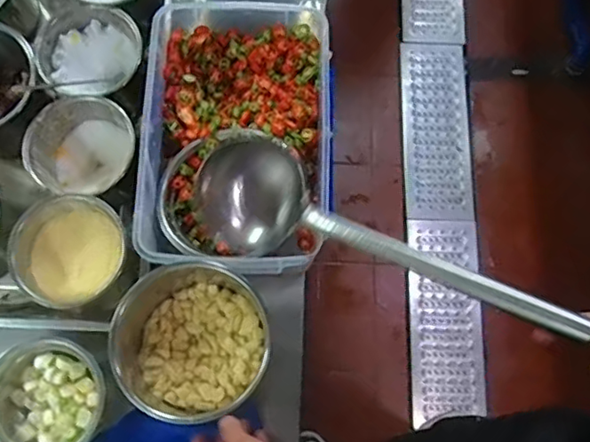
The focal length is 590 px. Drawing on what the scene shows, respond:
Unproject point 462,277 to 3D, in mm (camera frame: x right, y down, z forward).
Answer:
(150, 51, 526)

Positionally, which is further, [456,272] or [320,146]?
[320,146]

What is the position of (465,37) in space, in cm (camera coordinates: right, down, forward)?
(52.9, -56.6, 187.5)

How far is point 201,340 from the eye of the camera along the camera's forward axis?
28.98 inches

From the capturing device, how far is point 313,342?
1478mm

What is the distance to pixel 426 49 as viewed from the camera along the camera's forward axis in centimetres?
184.9

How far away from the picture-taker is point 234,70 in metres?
0.850

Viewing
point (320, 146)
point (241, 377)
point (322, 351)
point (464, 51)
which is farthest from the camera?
point (464, 51)

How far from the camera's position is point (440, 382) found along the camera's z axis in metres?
1.521

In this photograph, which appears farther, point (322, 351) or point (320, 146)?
point (322, 351)

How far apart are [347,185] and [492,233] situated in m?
0.457

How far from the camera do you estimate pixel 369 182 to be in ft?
5.562

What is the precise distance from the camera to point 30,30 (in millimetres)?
894

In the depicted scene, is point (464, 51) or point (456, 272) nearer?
point (456, 272)

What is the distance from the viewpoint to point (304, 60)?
2.714ft

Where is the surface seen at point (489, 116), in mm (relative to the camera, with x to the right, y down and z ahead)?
(574, -305, 1768)

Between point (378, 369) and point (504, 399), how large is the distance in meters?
0.343

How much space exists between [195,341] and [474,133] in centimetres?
132.2

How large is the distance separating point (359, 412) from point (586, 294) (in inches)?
23.39

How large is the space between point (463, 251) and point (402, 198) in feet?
0.738

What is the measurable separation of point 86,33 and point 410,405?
1149 mm

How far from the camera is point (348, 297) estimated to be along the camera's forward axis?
154.1 cm

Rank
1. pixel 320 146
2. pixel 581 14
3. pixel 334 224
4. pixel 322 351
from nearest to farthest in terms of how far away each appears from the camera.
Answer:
1. pixel 334 224
2. pixel 320 146
3. pixel 322 351
4. pixel 581 14
